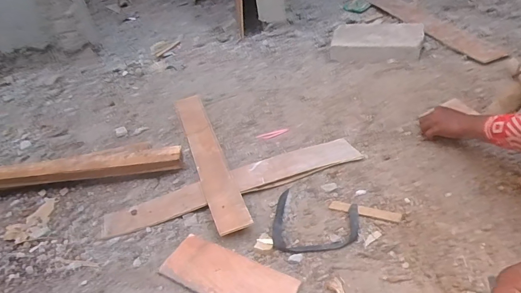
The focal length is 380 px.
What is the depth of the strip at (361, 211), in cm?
91.0
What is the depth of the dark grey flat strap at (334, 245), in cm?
90.1
